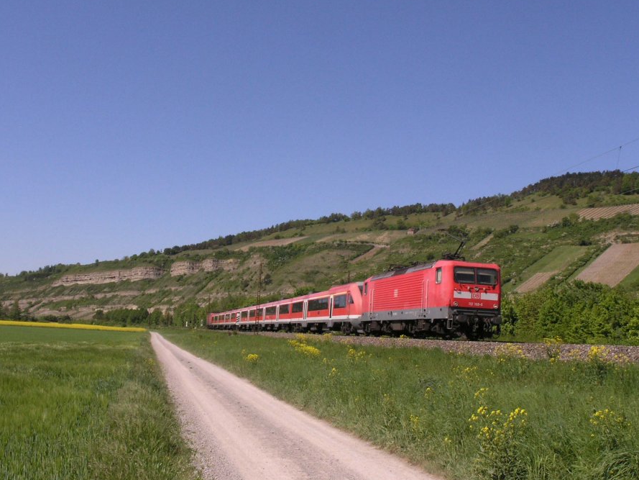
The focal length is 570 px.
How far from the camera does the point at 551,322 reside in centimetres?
5233

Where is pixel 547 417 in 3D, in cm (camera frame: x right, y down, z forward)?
(345, 268, 849)

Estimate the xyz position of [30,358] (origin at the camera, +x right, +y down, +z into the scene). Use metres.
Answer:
(-15.15, 6.24, 30.11)

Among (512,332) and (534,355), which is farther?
(512,332)

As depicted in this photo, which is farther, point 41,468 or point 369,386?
point 369,386

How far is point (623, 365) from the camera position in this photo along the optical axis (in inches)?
498

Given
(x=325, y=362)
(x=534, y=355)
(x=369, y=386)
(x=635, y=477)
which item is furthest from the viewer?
(x=325, y=362)

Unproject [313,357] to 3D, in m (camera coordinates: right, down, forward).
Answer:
(-0.24, 5.08, 24.56)

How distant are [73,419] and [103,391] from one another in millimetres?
5675

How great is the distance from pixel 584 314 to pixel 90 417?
148 ft

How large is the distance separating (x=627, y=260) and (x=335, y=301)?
48730 millimetres

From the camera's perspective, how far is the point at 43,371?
22246 millimetres

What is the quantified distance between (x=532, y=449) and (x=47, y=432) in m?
7.83

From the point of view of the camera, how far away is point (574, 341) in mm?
46612

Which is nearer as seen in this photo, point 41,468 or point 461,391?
point 41,468

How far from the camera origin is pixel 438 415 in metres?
10.3

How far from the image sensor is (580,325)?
47166mm

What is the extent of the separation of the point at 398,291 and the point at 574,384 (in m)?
24.7

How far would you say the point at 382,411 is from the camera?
39.6ft

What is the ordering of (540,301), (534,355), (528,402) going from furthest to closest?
(540,301) → (534,355) → (528,402)

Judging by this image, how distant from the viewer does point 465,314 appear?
28631 millimetres

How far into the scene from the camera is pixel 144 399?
573 inches

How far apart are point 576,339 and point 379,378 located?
38.3m
